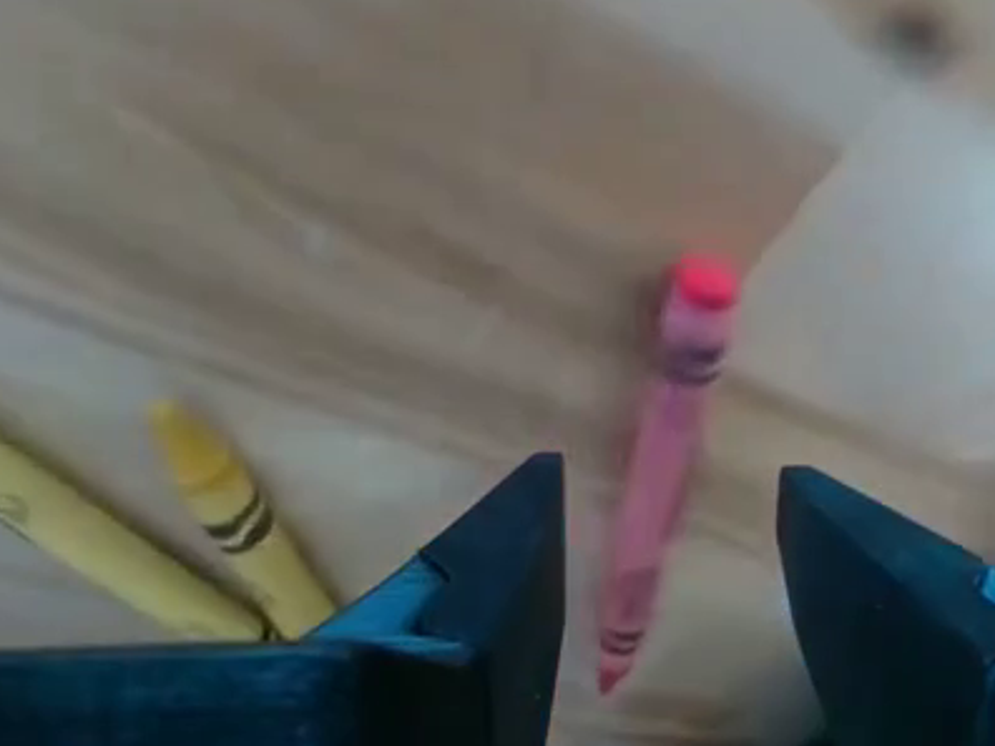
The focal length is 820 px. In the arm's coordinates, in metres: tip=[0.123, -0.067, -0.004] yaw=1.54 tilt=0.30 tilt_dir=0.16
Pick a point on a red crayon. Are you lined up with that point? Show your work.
Red crayon: at (664, 481)
Spot straight below the gripper: (689, 452)
Error right in the picture ~ -0.004 m
Error up in the picture ~ -0.006 m
Picture right, in the arm's axes = (cos(yaw), sin(yaw)) = (cos(1.54), sin(1.54)) = (0.031, 1.000)
Picture up, in the arm's axes = (-sin(yaw), cos(yaw)) = (-1.000, 0.031)
Move = error right * picture right + error up * picture up = -0.004 * (0.031, 1.000) + (-0.006) * (-1.000, 0.031) = (0.006, -0.004) m
Goal = tip + move = (0.123, -0.067) + (0.006, -0.004) = (0.129, -0.071) m
Distance to move = sqrt(0.006**2 + (-0.004)**2) = 0.007 m
Lined up (within 0.02 m)? 0.007 < 0.02, so yes
